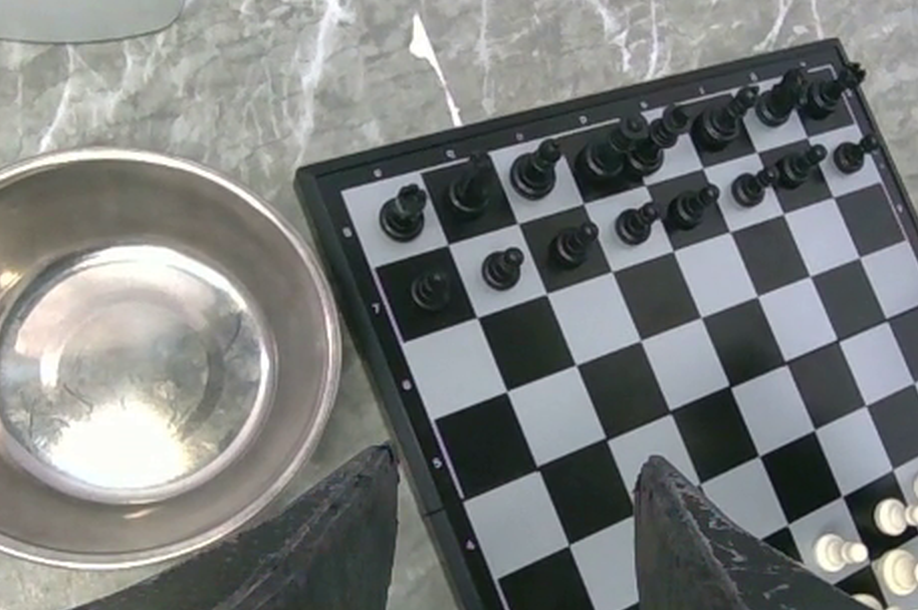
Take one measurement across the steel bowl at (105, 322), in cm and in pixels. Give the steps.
Physical size ≈ 13.7 cm
Edges: (103, 149), (103, 566)
Size in pixels = 566 − 149 = 417 px
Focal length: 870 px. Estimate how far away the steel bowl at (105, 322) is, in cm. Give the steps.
Depth = focal length × physical size / size in pixels = 870 × 13.7 / 417 = 28.6 cm
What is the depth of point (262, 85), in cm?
35.1
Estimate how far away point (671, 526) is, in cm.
10.8
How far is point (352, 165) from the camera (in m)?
0.341
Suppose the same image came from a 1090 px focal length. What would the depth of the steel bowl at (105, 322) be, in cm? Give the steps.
Depth = focal length × physical size / size in pixels = 1090 × 13.7 / 417 = 35.8 cm
